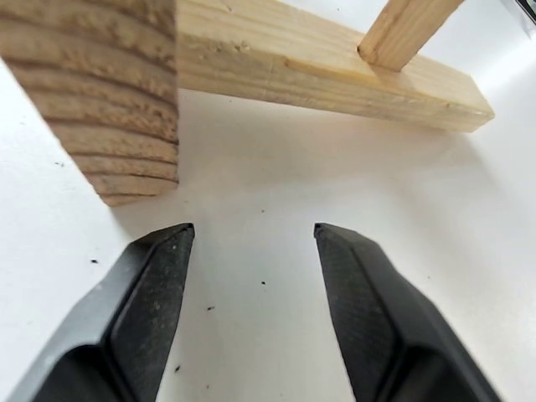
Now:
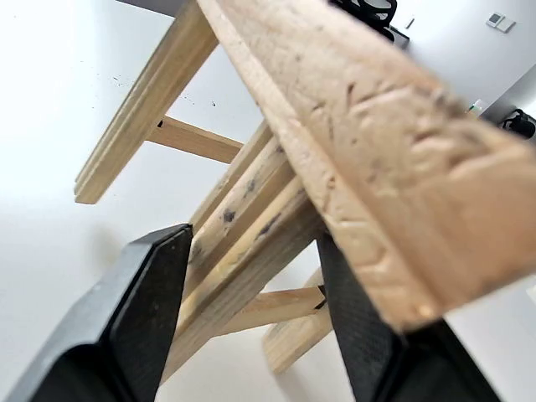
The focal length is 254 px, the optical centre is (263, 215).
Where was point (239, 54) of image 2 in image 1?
out of view
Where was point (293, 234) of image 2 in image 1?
moved
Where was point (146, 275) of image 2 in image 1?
on the gripper
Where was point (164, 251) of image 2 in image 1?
on the gripper
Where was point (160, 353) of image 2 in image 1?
on the gripper
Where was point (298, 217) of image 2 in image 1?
moved
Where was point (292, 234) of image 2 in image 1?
moved
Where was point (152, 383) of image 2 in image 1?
on the gripper
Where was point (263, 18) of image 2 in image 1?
out of view
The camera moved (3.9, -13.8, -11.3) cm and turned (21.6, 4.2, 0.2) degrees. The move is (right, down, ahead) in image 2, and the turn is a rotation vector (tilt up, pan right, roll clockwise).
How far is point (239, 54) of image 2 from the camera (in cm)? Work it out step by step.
Same point in image 1: out of view, so can't triangulate
Depth ≈ 8.4 cm
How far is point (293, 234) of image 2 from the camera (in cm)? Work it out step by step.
Same point in image 1: it moved, so can't triangulate
Depth ≈ 8.4 cm
